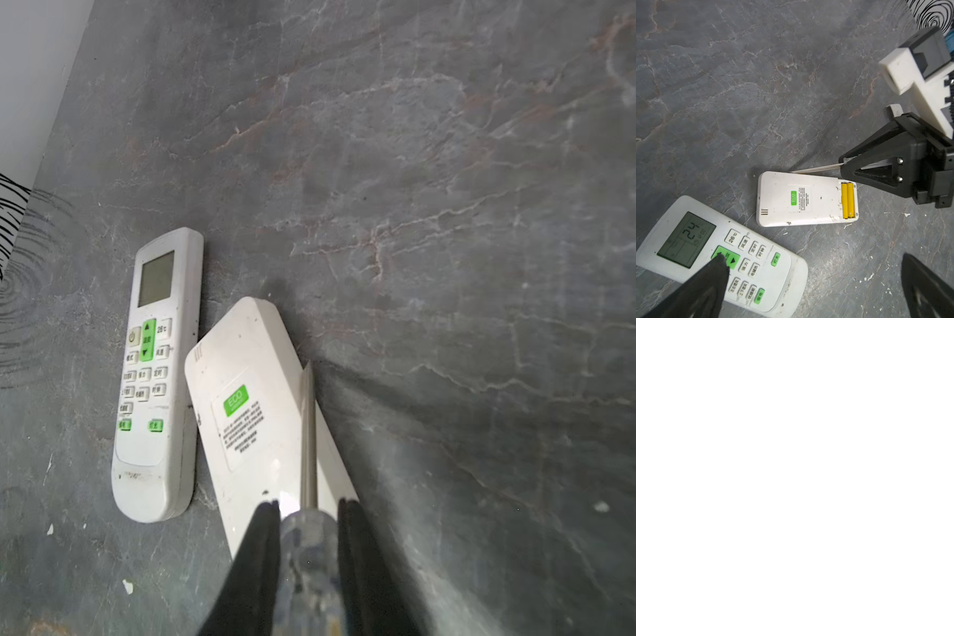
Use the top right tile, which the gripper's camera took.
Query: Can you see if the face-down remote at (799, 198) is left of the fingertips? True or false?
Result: True
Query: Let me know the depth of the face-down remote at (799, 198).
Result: 0.207 m
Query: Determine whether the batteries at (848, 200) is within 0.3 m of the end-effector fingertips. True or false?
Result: True
